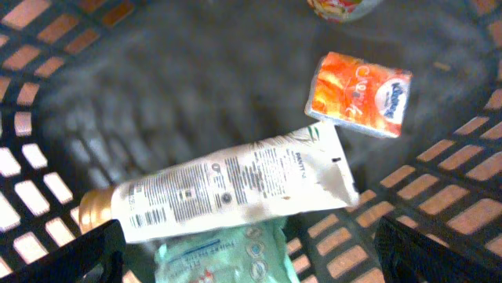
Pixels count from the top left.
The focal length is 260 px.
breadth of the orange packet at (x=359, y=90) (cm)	5.2
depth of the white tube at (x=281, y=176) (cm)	19.6
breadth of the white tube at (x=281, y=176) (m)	0.060
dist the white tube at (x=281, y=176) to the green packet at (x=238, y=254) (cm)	6.5
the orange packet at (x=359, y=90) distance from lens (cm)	19.7
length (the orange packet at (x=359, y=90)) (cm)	7.4
